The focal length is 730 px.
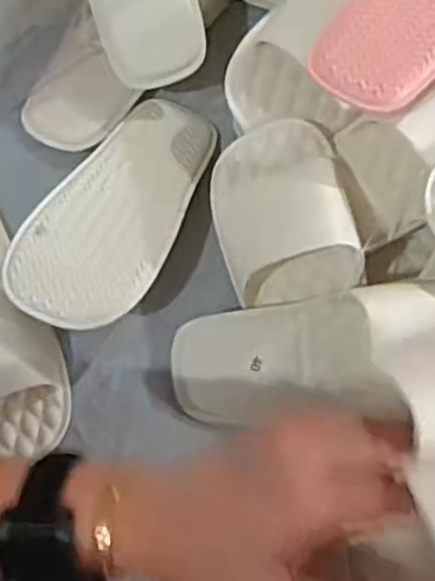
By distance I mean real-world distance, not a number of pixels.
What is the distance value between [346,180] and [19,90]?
29.6 cm

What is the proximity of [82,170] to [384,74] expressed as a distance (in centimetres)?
23.0

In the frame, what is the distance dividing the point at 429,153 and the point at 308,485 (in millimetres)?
259

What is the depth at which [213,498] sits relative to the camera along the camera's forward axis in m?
0.332

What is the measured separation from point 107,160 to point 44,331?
0.466ft

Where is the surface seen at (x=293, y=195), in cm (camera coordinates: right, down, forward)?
(5.2, -6.8, 51.6)

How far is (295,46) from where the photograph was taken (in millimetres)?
542

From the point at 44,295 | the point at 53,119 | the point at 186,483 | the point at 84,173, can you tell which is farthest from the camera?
the point at 53,119

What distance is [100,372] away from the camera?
1.781 ft

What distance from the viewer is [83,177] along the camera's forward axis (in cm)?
54.8

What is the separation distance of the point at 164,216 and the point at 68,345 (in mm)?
121

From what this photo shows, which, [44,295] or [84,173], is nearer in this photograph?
[44,295]

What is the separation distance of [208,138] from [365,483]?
0.351m

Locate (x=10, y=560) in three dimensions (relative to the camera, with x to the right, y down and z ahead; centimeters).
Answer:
(-9.6, 12.4, 33.9)

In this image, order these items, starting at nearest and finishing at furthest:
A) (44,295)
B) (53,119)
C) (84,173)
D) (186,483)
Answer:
1. (186,483)
2. (44,295)
3. (84,173)
4. (53,119)

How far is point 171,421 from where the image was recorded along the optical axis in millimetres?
532

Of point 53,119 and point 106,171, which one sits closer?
point 106,171

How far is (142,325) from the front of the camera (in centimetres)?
55.4

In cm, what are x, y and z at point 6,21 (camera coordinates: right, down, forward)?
(-18.9, -24.1, 62.2)

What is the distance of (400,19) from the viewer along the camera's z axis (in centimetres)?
49.8

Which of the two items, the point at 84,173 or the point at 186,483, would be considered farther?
the point at 84,173

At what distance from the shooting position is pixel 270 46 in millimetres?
556

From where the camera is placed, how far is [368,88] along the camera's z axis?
47.5 centimetres
